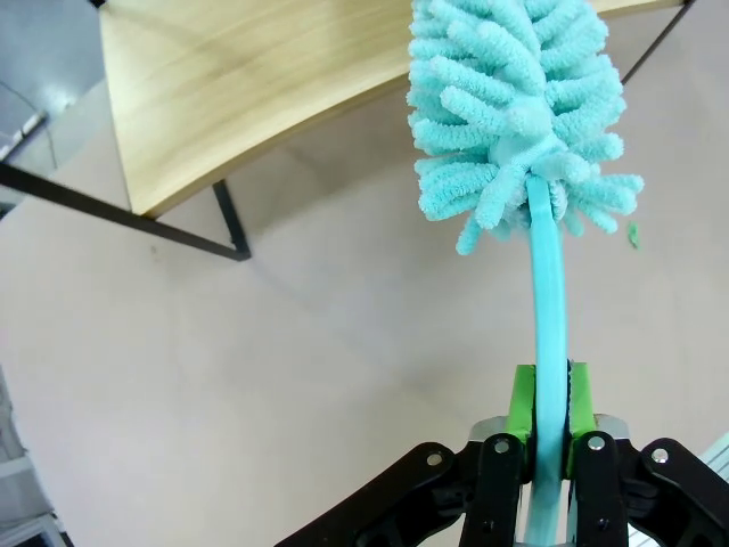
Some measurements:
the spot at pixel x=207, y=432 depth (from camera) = 31 cm.
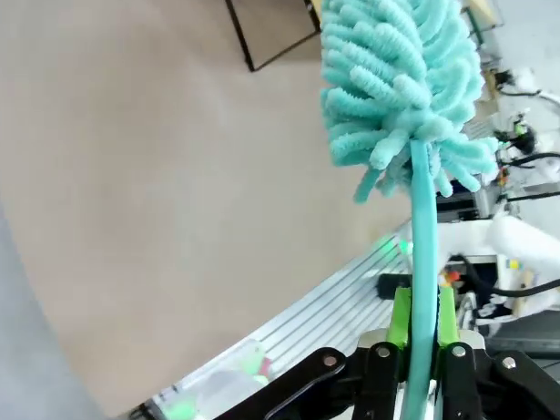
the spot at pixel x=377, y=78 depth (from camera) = 13 cm.
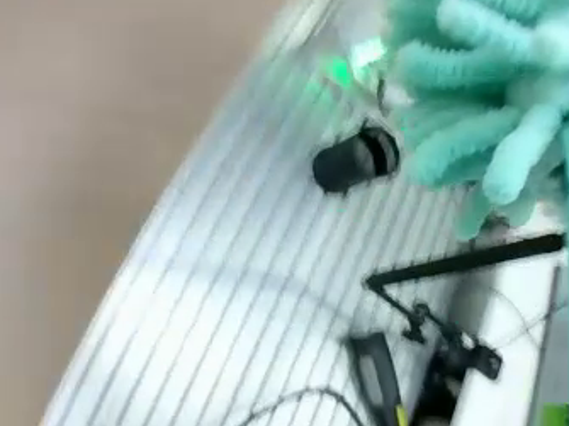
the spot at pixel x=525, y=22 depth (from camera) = 13 cm.
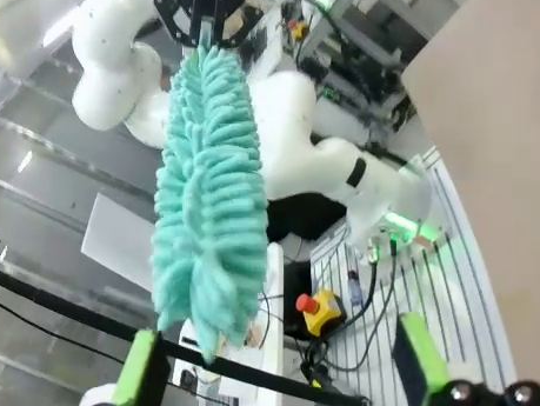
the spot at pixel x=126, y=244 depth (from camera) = 81 cm.
